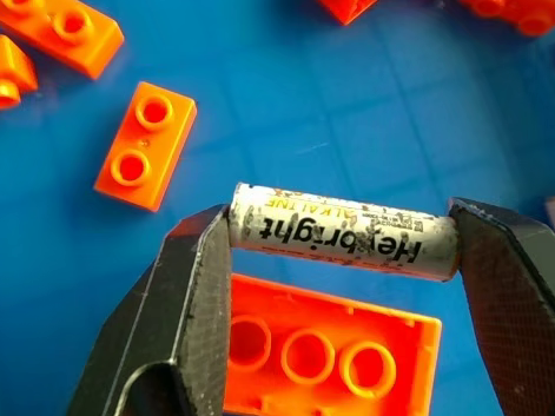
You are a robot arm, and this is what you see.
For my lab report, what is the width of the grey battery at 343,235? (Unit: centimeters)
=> 1.4 centimeters
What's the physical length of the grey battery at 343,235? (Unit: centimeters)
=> 4.9 centimeters end to end.
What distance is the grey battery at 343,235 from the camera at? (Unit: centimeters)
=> 9.9 centimeters, roughly.
